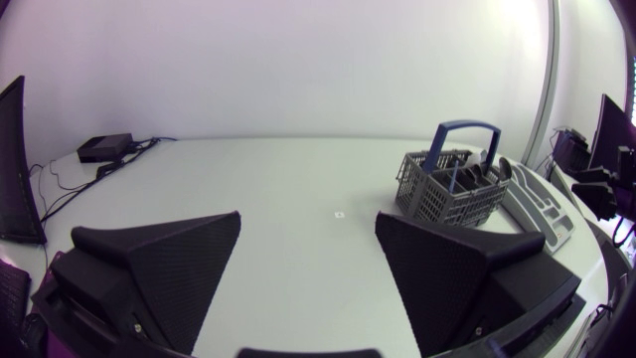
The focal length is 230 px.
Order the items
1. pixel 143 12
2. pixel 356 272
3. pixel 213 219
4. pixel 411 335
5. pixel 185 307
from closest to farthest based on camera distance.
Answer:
pixel 185 307 < pixel 213 219 < pixel 411 335 < pixel 356 272 < pixel 143 12

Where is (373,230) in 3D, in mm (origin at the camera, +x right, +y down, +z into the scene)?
(121, 127, 397)

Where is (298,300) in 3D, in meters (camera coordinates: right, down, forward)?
(-0.014, 0.192, 0.270)

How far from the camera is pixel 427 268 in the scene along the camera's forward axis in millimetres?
62

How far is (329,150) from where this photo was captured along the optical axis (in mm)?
681

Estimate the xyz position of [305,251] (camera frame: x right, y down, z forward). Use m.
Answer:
(-0.005, 0.147, 0.352)

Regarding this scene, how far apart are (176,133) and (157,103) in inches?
5.16

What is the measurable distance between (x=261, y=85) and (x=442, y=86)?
66.6cm

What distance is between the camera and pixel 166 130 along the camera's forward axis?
69.0 centimetres

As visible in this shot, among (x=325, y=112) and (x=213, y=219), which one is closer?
(x=213, y=219)

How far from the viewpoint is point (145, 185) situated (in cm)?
46.7

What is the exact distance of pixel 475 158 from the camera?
0.391 m

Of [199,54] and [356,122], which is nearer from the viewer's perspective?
[199,54]

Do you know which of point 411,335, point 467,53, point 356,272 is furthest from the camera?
point 467,53

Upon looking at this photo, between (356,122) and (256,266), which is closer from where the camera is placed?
(256,266)

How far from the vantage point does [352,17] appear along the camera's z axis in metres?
0.586

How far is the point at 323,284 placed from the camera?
11.64 inches

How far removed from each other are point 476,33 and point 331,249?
0.964 m

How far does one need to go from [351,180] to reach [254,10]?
56.1cm

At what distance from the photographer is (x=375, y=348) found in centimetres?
20.3

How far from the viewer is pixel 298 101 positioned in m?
0.706

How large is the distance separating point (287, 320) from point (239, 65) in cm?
66.0

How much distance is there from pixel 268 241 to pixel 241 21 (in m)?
0.602
